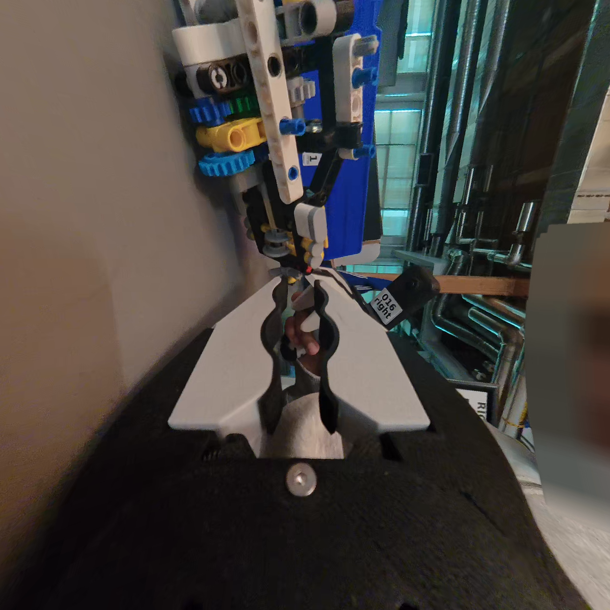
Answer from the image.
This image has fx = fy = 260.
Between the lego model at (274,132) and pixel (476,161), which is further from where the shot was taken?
pixel (476,161)
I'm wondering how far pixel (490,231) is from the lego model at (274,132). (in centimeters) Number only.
473.8
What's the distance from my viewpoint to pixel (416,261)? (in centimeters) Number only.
489.6
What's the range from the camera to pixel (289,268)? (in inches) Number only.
5.6
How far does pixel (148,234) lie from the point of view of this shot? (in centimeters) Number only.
8.0
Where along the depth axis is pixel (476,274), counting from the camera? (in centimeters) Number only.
389.0
